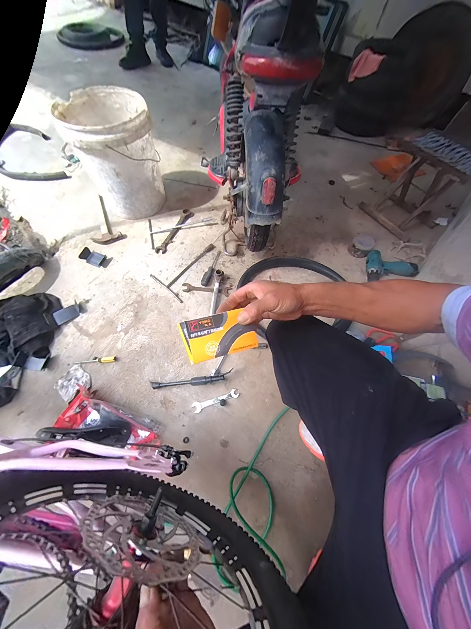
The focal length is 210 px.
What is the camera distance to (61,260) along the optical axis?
961mm

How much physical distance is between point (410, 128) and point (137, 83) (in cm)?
222.4

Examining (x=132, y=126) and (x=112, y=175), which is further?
(x=112, y=175)

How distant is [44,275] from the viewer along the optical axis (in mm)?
946

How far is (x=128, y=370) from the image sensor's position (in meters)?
0.76

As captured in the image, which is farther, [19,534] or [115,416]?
[115,416]

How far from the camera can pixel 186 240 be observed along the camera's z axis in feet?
3.24

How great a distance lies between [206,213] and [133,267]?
17.80 inches

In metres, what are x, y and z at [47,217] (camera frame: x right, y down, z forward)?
(-0.965, -0.496, 1.101)

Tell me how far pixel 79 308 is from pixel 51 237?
0.50 m

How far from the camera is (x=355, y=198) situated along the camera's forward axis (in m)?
1.20

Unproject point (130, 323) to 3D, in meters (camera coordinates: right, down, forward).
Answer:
(-0.401, 0.036, 0.821)

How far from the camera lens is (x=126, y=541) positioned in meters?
0.25

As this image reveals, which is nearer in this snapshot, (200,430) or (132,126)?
(200,430)

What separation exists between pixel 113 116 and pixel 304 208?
0.94 m

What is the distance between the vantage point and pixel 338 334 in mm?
464

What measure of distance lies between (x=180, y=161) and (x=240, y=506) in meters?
1.62

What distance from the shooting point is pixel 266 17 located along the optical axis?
1.223 ft

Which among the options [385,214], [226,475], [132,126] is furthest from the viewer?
[385,214]

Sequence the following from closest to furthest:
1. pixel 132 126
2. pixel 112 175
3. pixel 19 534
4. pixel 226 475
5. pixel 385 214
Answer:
1. pixel 19 534
2. pixel 226 475
3. pixel 132 126
4. pixel 112 175
5. pixel 385 214

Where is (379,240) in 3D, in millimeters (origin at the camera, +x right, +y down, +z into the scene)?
(719, -370, 1073)

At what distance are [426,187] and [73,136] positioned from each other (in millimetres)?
1515

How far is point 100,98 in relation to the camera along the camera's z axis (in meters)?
0.86
